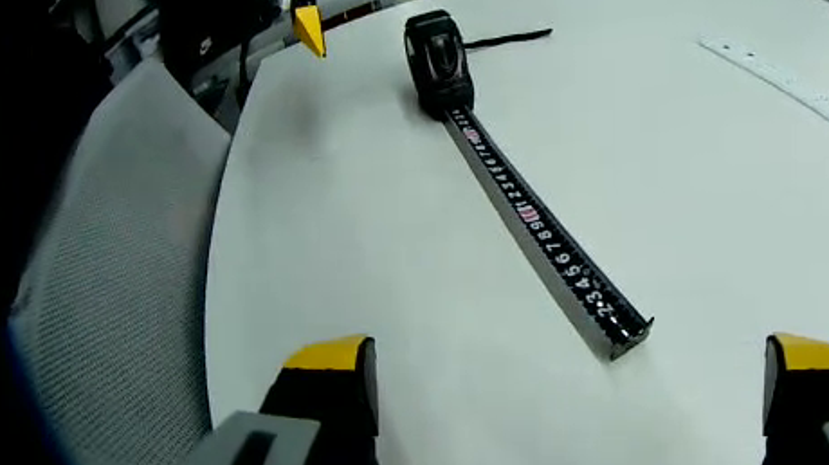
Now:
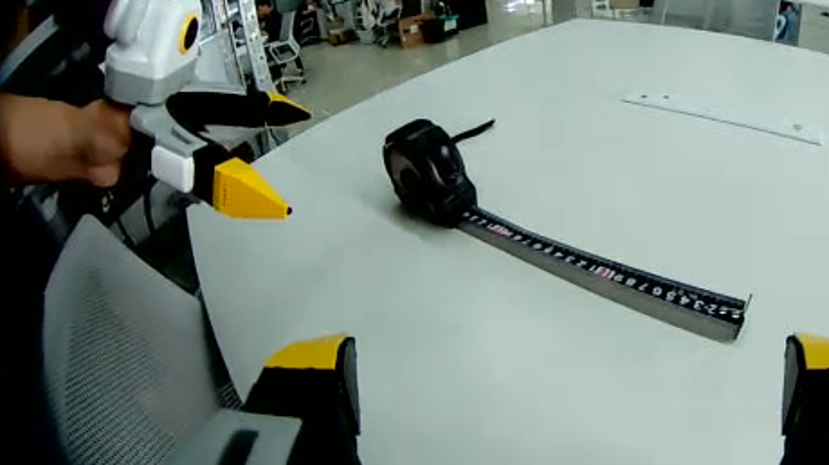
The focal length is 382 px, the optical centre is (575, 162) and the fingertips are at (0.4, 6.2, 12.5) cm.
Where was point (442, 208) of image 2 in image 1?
[433, 98]
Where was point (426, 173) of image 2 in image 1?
[423, 60]
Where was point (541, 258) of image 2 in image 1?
[485, 175]
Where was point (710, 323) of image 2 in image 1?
[593, 325]
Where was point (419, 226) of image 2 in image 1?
[415, 110]
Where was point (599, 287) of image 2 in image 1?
[514, 227]
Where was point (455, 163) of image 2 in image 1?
[448, 56]
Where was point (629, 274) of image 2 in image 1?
[550, 226]
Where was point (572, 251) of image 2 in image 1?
[516, 178]
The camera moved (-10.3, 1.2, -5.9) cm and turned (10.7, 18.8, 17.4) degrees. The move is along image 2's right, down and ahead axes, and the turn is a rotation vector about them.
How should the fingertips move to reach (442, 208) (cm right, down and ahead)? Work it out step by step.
Same point in image 1: (433, 98)
Lens distortion: small
Corrected for the turn = (433, 98) rotated by (-10.7, -18.8, -17.4) degrees = (261, 240)
Parallax in x = 261 - 442 = -181 px
Pixels from centre = 261 - 575 = -314 px
Depth = (focal length · move right - pixels from centre · move ahead) / parallax = (382 · (-10.3) - (-314) · (-5.9)) / (-181) = (-3934.6 - 1852.6) / (-181) = -5787.2 / (-181) = 32.0 cm
Right of the camera ≈ -11.6 cm
Down from the camera ≈ 4.0 cm
From the fingertips = (right, down, depth) - fingertips = (-11.6, 4.0, 32.0) - (0.4, 6.2, 12.5) = (-12.0, -2.2, 19.5) cm
Between the fingers? no
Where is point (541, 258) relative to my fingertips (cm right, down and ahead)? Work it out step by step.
Same point in image 1: (485, 175)
Lens distortion: small
Corrected for the turn = (485, 175) rotated by (-10.7, -18.8, -17.4) degrees = (354, 308)
Parallax in x = 354 - 541 = -187 px
Pixels from centre = 354 - 575 = -221 px
Depth = (focal length · move right - pixels from centre · move ahead) / parallax = (382 · (-10.3) - (-221) · (-5.9)) / (-187) = (-3934.6 - 1303.9) / (-187) = -5238.5 / (-187) = 28.0 cm
Right of the camera ≈ -2.5 cm
Down from the camera ≈ 7.2 cm
From the fingertips = (right, down, depth) - fingertips = (-2.5, 7.2, 28.0) - (0.4, 6.2, 12.5) = (-2.9, 1.0, 15.5) cm
Between the fingers? no
